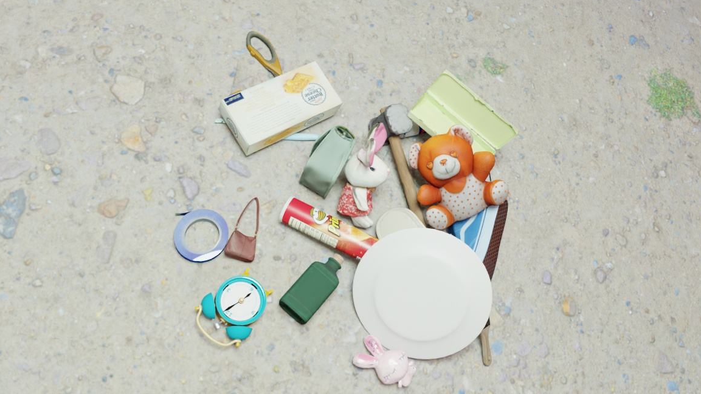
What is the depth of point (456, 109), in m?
1.04
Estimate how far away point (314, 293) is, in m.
0.95
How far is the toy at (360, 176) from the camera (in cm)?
102.3
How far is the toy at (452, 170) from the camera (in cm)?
103.2
